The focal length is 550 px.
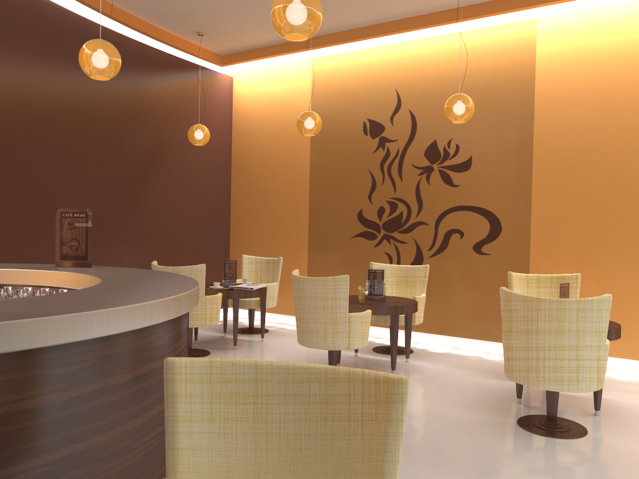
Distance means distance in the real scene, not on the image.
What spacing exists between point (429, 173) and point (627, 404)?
3498 mm

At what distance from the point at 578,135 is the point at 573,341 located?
10.7 feet

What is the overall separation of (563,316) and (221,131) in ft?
20.7

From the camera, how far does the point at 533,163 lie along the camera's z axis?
6366 millimetres

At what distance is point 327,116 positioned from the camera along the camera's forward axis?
789cm

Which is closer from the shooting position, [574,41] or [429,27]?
[574,41]

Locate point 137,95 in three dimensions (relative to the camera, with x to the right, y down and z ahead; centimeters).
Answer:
(-237, -188, 722)

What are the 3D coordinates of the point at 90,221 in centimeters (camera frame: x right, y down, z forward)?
(-161, -13, 389)

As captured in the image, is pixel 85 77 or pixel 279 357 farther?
pixel 85 77

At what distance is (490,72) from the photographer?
663 centimetres

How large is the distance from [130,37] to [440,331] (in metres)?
5.44

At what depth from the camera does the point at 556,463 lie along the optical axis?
340 centimetres

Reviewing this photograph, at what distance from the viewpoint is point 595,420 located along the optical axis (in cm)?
420

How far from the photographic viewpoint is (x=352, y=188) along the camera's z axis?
302 inches

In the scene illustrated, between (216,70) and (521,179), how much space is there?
5031mm

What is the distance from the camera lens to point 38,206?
5.87m

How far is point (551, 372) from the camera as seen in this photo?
12.2ft

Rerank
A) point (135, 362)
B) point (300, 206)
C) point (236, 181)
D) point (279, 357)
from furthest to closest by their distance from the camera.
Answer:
point (236, 181) > point (300, 206) > point (279, 357) > point (135, 362)

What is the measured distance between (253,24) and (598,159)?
175 inches

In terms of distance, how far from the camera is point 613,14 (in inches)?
233

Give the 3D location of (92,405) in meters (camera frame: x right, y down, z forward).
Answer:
(-0.84, 0.61, 2.05)

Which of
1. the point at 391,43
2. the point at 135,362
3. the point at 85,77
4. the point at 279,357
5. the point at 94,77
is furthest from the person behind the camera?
the point at 391,43

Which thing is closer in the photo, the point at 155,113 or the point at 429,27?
the point at 429,27
